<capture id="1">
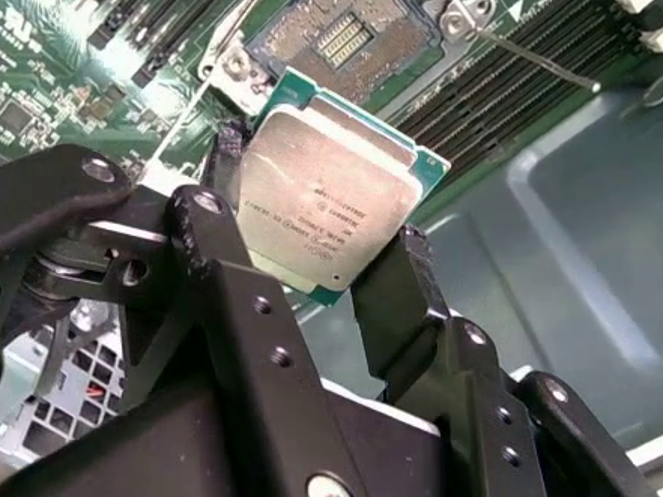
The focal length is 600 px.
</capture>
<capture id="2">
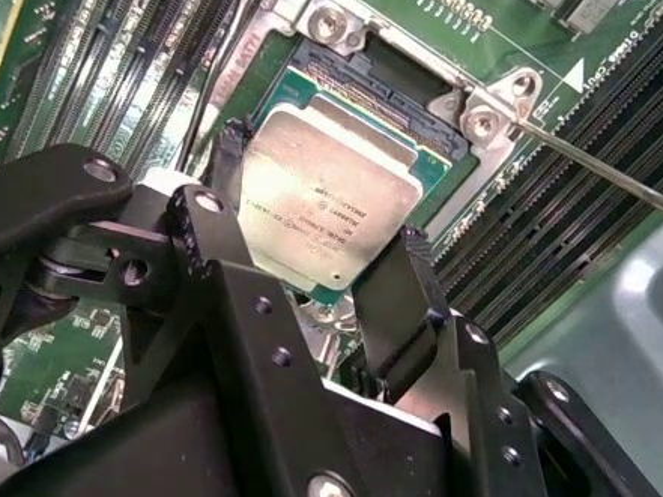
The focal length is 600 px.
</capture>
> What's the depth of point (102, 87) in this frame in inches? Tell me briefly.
It's about 5.6in away.
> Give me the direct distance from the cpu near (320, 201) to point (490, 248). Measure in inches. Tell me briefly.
~2.3in
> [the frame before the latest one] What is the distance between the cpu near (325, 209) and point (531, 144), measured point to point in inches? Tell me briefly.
I get 6.2in.
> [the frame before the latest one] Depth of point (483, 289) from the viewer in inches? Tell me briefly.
Its depth is about 9.3in.
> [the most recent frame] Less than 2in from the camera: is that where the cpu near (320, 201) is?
No
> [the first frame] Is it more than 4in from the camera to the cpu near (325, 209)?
Yes
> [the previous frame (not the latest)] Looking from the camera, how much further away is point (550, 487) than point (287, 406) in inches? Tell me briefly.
By about 1.4in.
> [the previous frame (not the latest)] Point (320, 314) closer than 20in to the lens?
Yes
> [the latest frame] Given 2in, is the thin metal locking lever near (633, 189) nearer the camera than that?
No
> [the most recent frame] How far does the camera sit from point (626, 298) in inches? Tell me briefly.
Close to 7.2in.
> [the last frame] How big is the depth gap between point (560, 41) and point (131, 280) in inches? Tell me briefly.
Looks like 1.7in.
